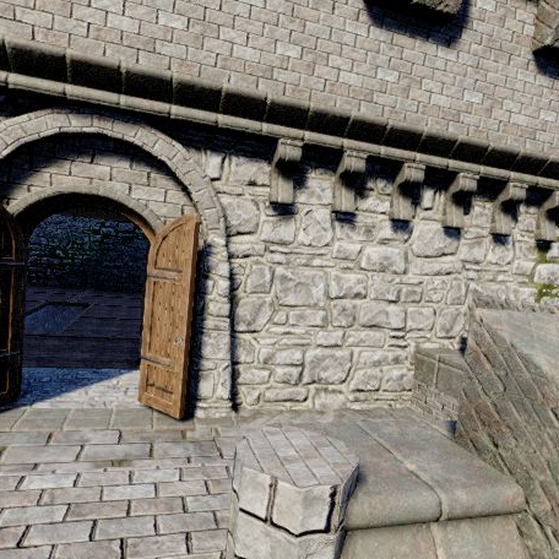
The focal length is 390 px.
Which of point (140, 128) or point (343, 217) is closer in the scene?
point (140, 128)

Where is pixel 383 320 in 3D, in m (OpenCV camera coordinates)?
(1.67, 0.68, 6.47)

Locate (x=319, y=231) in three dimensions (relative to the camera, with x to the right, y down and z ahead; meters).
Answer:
(0.59, -0.72, 6.02)

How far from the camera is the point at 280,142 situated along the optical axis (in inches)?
213

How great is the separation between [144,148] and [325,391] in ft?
14.5

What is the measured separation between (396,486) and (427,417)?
4.60 meters

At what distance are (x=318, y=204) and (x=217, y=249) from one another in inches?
67.5

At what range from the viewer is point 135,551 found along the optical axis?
7.08 feet

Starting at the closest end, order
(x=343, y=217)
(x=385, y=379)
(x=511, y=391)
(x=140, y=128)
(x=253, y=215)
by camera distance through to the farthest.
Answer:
(x=511, y=391) → (x=140, y=128) → (x=253, y=215) → (x=343, y=217) → (x=385, y=379)

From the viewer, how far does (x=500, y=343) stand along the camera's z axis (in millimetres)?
2604

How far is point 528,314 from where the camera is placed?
2972 mm

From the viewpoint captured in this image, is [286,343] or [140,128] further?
[286,343]

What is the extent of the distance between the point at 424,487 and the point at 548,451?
0.72m

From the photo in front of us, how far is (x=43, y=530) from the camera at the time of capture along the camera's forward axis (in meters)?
2.22

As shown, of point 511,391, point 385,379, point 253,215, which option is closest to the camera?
point 511,391

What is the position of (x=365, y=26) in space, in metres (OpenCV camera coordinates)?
(1.18, -3.50, 5.63)

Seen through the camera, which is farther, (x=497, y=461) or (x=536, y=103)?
(x=536, y=103)

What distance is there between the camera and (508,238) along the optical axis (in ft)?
23.4

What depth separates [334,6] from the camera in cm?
547

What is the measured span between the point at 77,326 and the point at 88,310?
305 cm

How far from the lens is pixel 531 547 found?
2.27 metres

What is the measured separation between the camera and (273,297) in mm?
5863

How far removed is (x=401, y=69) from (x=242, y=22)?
7.75ft
